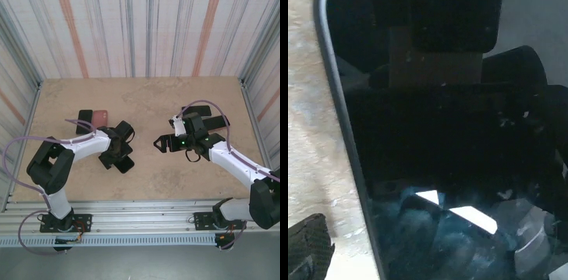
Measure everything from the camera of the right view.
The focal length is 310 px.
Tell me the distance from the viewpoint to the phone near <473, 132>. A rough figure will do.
Approximately 3 in.

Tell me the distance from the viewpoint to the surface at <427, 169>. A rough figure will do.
Approximately 3 in.

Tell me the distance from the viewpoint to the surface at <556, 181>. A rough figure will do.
Approximately 4 in.

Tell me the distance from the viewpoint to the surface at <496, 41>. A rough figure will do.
Approximately 3 in.

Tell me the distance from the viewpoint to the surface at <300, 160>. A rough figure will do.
Approximately 4 in.

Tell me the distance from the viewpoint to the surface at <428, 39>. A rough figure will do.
Approximately 3 in.

